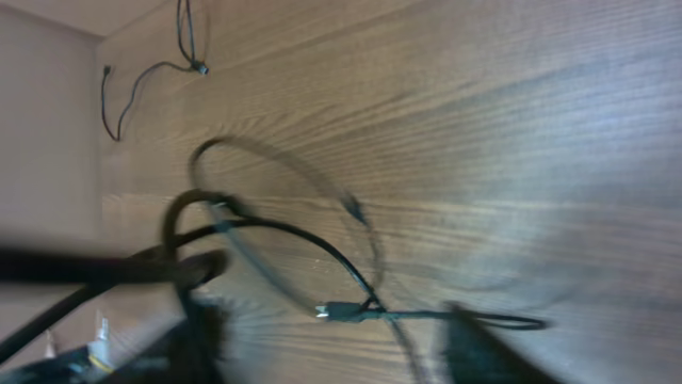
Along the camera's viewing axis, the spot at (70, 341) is 32.3 inches out.
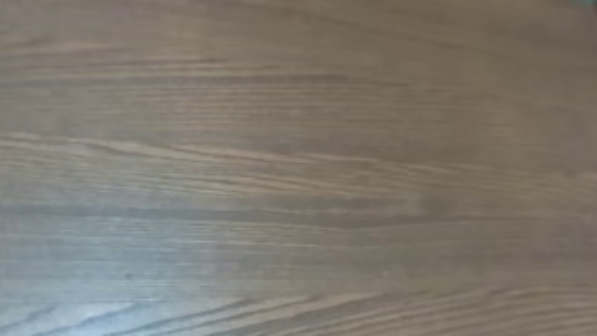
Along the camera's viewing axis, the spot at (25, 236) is 19.2 inches out.
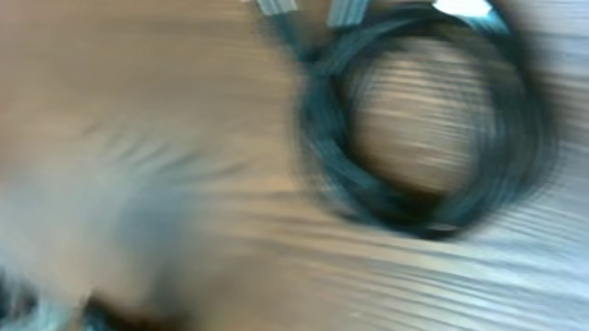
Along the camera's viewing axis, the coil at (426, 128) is 9.6 inches out.
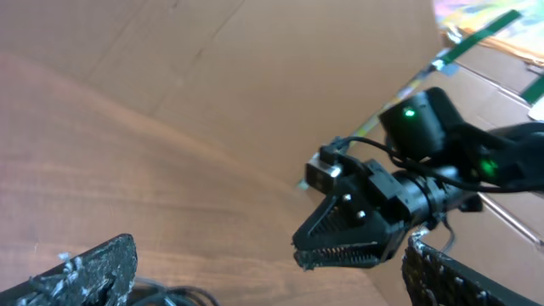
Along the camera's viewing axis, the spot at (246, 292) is 16.8 inches out.
